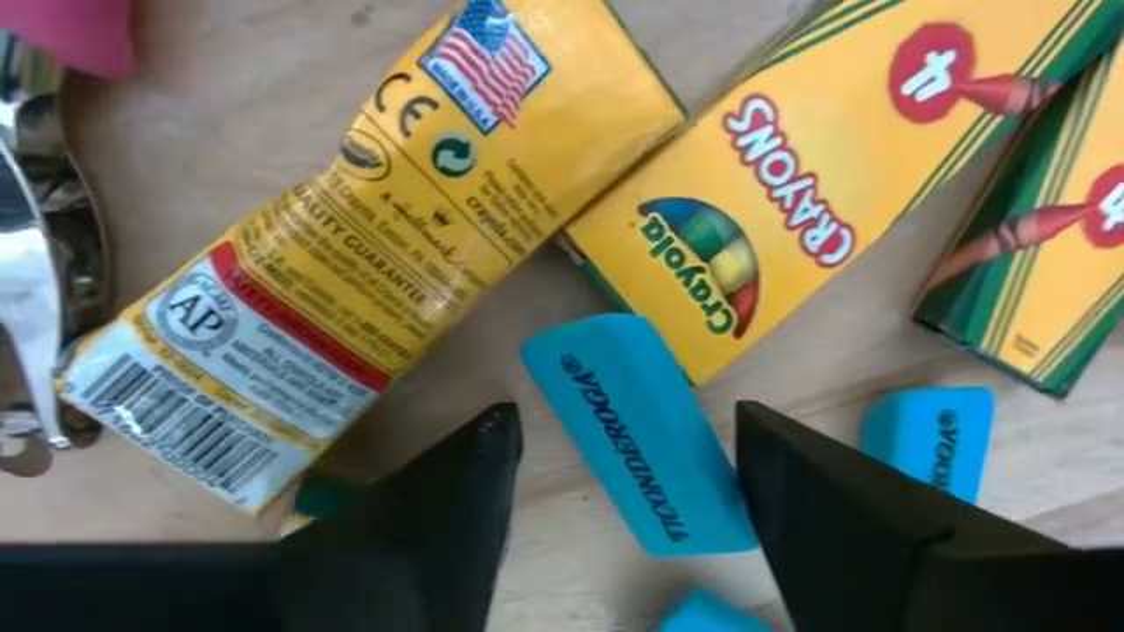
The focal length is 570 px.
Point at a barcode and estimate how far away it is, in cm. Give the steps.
Position in the image: (178, 423)
Edge pixels: (100, 376), (257, 473)
Span in pixels = √((257 - 100)² + (473 - 376)²) = 185 px
Physical span ≈ 2.7 cm
Distance from the camera = focal length · physical span / span in pixels = 570 · 2.7 / 185 = 8.3 cm
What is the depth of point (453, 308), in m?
0.087
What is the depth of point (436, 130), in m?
0.078
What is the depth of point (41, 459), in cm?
10.3
